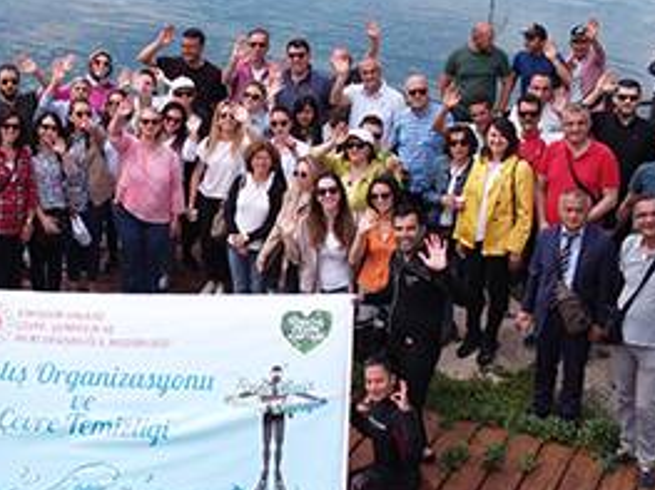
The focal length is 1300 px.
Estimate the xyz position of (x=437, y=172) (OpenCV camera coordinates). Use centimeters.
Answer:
(87, -59, 1088)

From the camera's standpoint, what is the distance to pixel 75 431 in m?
8.15

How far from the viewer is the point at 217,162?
33.1 ft

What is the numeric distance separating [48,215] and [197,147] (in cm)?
136

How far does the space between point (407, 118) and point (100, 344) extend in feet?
11.6

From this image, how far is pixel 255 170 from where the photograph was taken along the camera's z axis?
941 centimetres

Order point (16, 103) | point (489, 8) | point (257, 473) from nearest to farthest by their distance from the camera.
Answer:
point (257, 473)
point (16, 103)
point (489, 8)

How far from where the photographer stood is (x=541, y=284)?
915 cm

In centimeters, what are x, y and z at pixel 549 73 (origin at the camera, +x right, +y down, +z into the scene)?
(194, -153, 1197)

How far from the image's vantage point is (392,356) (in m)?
8.73

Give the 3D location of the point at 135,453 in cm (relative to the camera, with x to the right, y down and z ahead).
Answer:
(-121, 132, 809)

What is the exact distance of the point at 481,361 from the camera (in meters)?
9.90

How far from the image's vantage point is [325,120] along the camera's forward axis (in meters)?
11.4

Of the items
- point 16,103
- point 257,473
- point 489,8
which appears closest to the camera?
point 257,473

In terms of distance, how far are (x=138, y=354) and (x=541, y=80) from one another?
4.02 m

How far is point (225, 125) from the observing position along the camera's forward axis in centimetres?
998

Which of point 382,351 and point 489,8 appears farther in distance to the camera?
point 489,8

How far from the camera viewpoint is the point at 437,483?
27.9 feet

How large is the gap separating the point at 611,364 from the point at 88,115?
4278 millimetres

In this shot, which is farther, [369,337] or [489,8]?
[489,8]

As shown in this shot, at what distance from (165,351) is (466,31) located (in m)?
17.6

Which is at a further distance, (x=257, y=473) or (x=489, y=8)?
(x=489, y=8)

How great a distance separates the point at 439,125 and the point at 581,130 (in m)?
1.67
